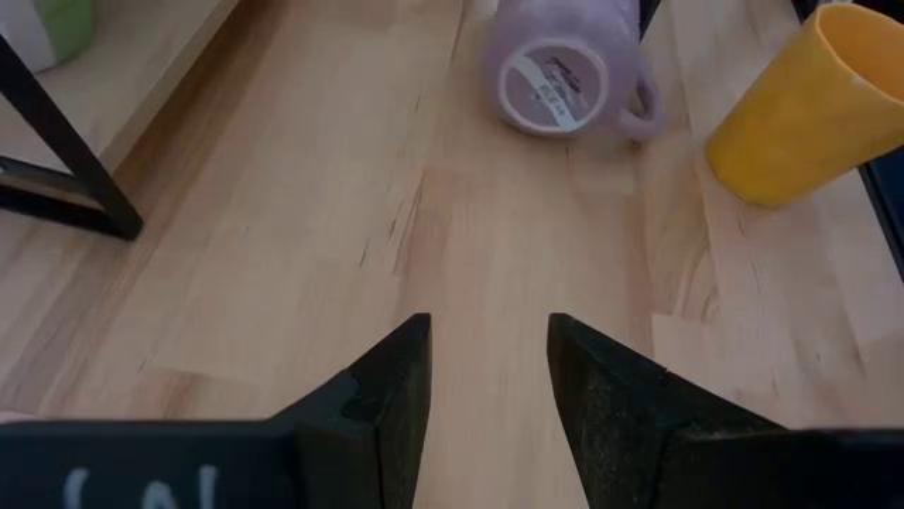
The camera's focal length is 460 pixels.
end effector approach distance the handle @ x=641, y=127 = 0.213 m.
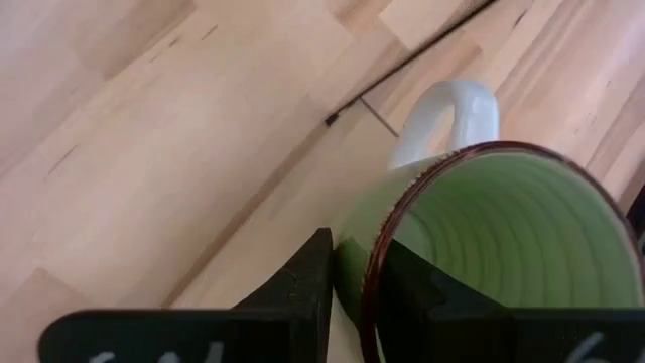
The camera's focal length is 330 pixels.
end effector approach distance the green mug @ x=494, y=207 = 0.017 m.
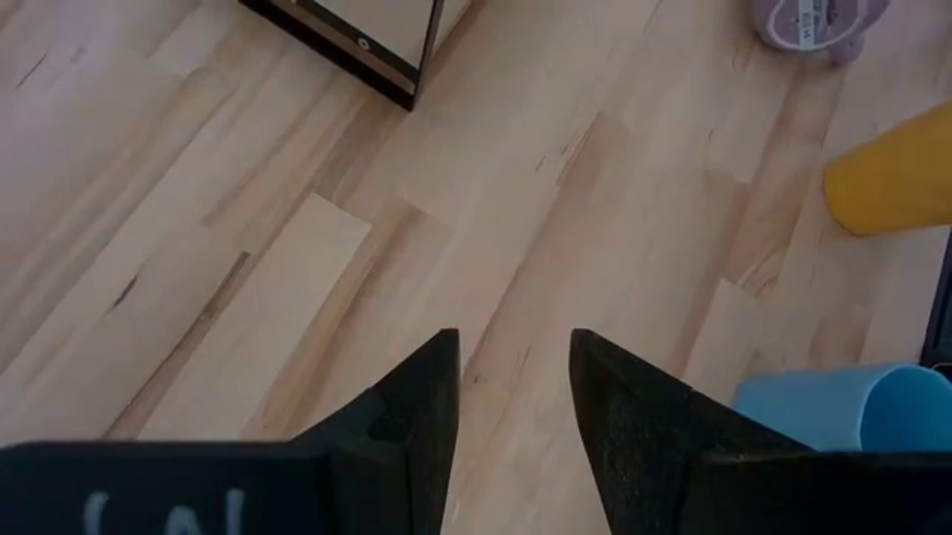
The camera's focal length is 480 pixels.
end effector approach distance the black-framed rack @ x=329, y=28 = 0.208 m.
